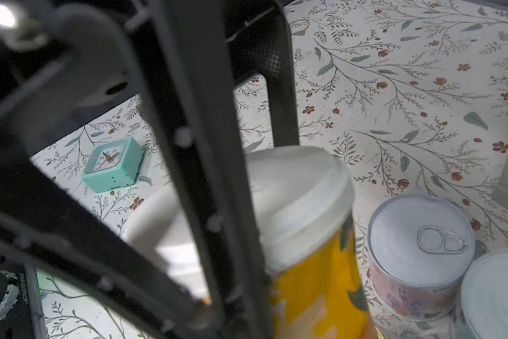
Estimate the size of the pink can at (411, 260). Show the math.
Physical size ≈ 8.8 cm
Edge pixels: (392, 309), (438, 197)
Apparent size = √((438 − 392)² + (309 − 197)²) = 121 px
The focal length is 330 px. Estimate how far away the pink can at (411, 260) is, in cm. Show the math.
Depth = focal length × physical size / apparent size = 330 × 8.8 / 121 = 24.0 cm
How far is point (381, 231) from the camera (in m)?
0.255
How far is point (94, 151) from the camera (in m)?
0.458
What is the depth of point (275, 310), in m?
0.074
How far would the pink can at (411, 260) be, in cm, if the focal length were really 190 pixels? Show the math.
Depth = focal length × physical size / apparent size = 190 × 8.8 / 121 = 13.8 cm
